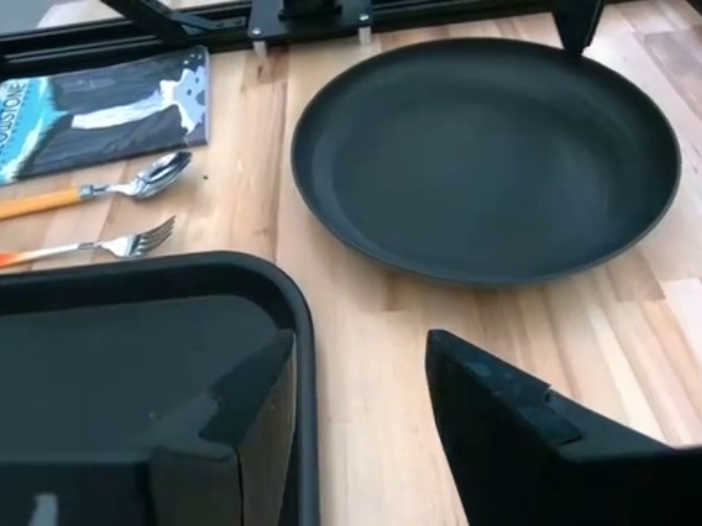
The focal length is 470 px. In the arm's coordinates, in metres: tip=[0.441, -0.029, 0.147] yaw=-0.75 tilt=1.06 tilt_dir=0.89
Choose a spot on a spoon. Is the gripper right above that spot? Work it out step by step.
Spoon: at (155, 177)
Going straight down, the gripper lands at: (382, 505)
Offset right in the picture ≈ -0.159 m
Offset up in the picture ≈ 0.236 m
Picture right, in the arm's axes = (cos(yaw), sin(yaw)) = (cos(-0.75), sin(-0.75)) = (0.732, -0.682)
Picture up, in the arm's axes = (-sin(yaw), cos(yaw)) = (0.682, 0.732)
Move = offset right × picture right + offset up × picture up = -0.159 × (0.732, -0.682) + 0.236 × (0.682, 0.732) = (0.045, 0.281) m
New position = tip + move = (0.441, -0.029) + (0.045, 0.281) = (0.486, 0.252) m
Distance to move = √(0.045² + 0.281²) = 0.285 m
Lined up (within 0.02 m)? 0.285 ≥ 0.02, so no
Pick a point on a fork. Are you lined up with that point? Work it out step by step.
Fork: at (132, 246)
Going straight down, the gripper lands at: (382, 505)
Offset right in the picture ≈ -0.168 m
Offset up in the picture ≈ 0.174 m
Picture right, in the arm's axes = (cos(yaw), sin(yaw)) = (cos(-0.75), sin(-0.75)) = (0.732, -0.682)
Picture up, in the arm's axes = (-sin(yaw), cos(yaw)) = (0.682, 0.732)
Move = offset right × picture right + offset up × picture up = -0.168 × (0.732, -0.682) + 0.174 × (0.682, 0.732) = (-0.004, 0.242) m
New position = tip + move = (0.441, -0.029) + (-0.004, 0.242) = (0.437, 0.213) m
Distance to move = √((-0.004)² + 0.242²) = 0.242 m
Lined up (within 0.02 m)? 0.242 ≥ 0.02, so no
